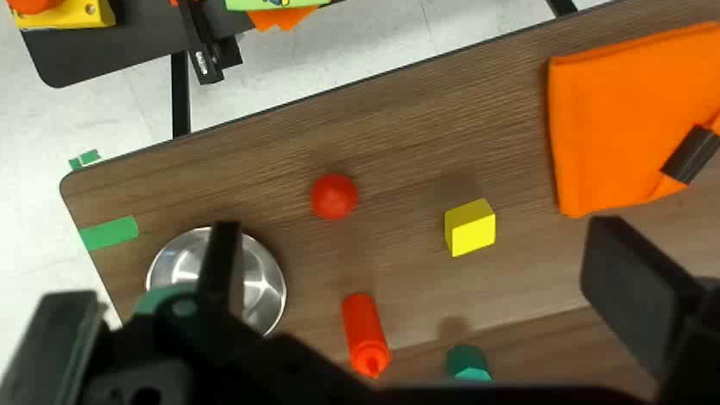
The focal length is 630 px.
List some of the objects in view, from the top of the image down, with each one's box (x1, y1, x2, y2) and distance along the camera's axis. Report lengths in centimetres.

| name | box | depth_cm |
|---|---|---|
| red ball | [311, 174, 358, 220] | 57.5 |
| yellow cube | [444, 199, 496, 257] | 56.5 |
| green block | [79, 216, 139, 251] | 63.5 |
| metal bowl | [146, 227, 287, 335] | 64.4 |
| orange bottle | [342, 292, 391, 378] | 57.5 |
| green block | [446, 344, 492, 382] | 65.4 |

